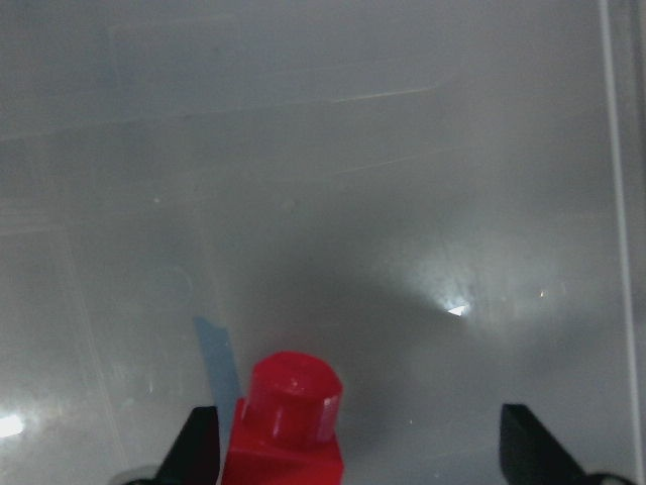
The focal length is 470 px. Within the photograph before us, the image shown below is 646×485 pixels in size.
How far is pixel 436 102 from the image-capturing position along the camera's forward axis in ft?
0.49

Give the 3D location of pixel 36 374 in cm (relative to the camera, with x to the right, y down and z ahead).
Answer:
(-9.2, 4.2, 14.7)

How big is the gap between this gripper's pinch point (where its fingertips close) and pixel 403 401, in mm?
15

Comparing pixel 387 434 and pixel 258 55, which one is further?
pixel 387 434

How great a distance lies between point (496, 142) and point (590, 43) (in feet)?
0.15

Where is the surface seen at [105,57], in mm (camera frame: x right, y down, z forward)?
(-66, -55, 138)

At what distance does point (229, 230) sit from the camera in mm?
148

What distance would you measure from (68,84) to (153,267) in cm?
6.0

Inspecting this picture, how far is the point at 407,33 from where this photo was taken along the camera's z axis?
147mm

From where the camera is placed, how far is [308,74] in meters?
0.14

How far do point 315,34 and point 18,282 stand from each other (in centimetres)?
11.9

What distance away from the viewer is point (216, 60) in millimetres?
141

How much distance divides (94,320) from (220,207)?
0.05m

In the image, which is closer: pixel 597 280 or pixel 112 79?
pixel 112 79

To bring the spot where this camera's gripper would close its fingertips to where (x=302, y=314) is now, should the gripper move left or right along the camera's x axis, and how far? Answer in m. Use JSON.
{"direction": "left", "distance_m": 0.020}

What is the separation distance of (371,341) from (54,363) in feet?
0.34

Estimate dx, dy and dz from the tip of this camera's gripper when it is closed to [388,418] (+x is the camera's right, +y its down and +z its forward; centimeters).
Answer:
(0.9, 0.3, 0.3)

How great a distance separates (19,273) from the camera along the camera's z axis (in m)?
0.14

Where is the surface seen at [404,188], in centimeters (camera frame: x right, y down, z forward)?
(2.5, -1.8, 15.3)

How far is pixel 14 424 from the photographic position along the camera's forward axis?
148 millimetres

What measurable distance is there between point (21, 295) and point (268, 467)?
0.09 metres

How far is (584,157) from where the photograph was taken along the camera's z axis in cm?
15.9

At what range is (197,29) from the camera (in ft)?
0.46
